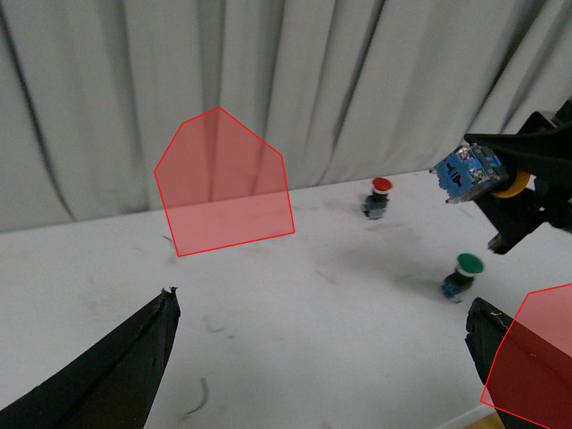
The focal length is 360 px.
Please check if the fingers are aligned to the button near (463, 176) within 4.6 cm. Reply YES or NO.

NO

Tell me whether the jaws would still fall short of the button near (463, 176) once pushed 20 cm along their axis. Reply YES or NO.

NO

